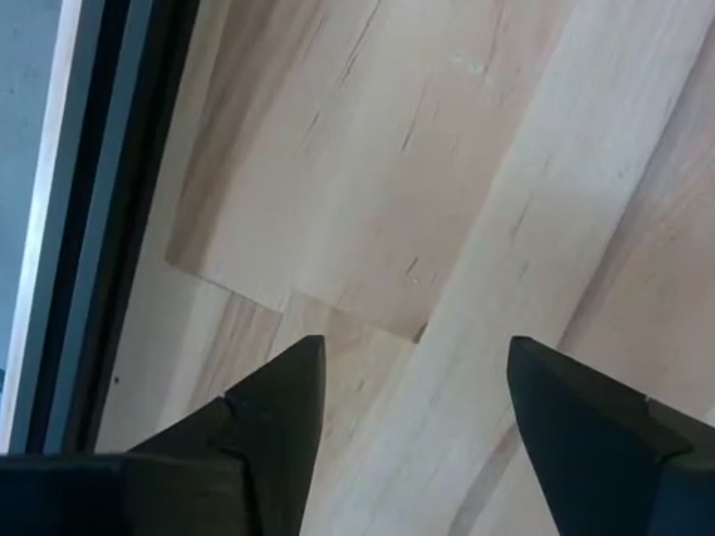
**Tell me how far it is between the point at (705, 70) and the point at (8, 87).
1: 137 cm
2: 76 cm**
1: 137 cm

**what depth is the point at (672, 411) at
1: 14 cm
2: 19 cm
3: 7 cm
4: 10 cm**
3: 7 cm

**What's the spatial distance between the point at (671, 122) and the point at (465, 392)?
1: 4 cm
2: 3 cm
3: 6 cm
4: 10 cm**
4: 10 cm

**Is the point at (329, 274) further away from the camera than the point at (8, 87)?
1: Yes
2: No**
2: No

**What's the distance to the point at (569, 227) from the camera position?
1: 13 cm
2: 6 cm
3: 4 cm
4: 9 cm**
1: 13 cm

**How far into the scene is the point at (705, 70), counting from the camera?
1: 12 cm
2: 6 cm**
1: 12 cm

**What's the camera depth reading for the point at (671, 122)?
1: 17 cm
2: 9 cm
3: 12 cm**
3: 12 cm

